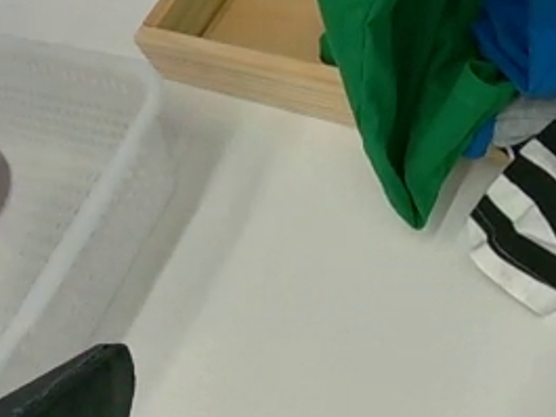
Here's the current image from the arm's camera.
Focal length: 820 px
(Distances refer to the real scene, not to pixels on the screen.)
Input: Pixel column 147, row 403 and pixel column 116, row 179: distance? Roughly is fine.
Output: 6in.
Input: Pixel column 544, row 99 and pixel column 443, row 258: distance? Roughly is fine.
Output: 5in.
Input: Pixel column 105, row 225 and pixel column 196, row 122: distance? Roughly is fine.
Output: 7in.
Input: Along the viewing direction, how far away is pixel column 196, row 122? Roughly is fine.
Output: 28in.
